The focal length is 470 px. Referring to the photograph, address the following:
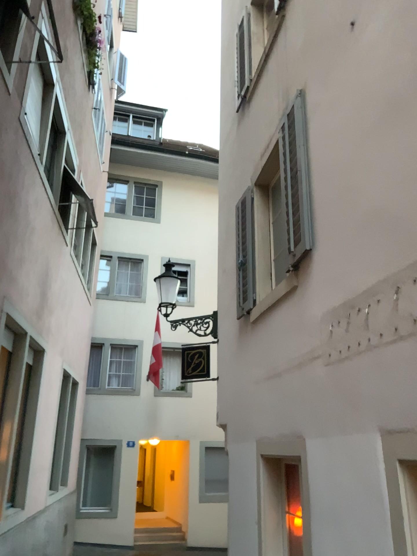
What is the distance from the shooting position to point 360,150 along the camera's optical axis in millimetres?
2990

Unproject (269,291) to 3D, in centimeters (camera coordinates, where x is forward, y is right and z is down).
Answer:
(484, 64, 20)

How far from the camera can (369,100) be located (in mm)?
2941

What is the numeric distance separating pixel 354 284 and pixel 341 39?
1883mm

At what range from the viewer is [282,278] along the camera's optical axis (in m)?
4.30

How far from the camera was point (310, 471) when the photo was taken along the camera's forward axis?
3312 millimetres

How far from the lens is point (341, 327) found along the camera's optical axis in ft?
10.0

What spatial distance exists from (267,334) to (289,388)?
840 mm

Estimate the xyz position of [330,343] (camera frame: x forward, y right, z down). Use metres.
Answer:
(3.19, 0.84, 0.49)

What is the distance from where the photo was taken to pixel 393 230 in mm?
2562

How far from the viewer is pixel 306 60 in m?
4.12

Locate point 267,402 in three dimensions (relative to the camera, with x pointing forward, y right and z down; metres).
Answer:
(4.41, 0.56, 1.23)

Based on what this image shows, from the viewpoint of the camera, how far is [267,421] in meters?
4.34

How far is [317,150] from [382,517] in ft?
8.49

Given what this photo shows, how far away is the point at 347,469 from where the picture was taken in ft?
9.20

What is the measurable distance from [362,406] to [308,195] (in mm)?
1736

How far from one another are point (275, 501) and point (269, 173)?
129 inches
